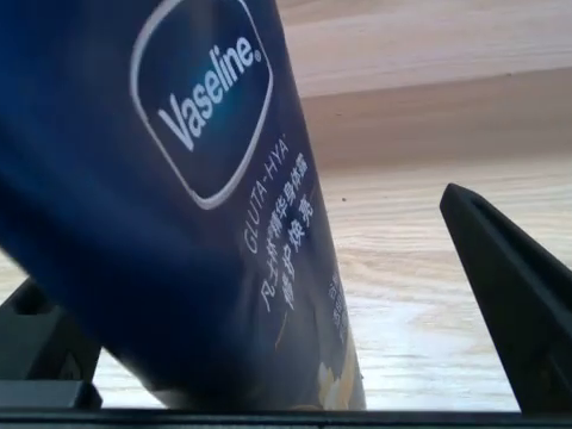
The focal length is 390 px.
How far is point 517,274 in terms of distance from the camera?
8.9 centimetres

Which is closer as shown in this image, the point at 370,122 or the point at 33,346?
the point at 33,346

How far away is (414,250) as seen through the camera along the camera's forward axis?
24.6 centimetres

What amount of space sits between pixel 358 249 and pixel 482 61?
0.26 m

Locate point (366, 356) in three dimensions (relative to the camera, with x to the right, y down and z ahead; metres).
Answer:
(0.040, 0.073, 0.200)

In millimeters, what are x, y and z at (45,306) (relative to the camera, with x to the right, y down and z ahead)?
(-49, 19, 76)

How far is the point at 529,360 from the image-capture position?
8.5cm

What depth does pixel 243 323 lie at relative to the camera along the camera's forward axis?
0.07 metres

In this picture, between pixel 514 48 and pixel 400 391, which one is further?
pixel 514 48

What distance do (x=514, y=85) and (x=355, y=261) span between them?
0.858 ft

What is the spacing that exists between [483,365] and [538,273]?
4.87 inches

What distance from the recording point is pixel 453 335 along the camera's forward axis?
0.20 meters

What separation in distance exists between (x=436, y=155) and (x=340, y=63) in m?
0.15

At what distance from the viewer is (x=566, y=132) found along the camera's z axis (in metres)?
0.31

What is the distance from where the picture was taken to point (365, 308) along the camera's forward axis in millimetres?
221

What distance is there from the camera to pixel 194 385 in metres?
0.06

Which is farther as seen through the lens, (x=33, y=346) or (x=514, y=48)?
(x=514, y=48)
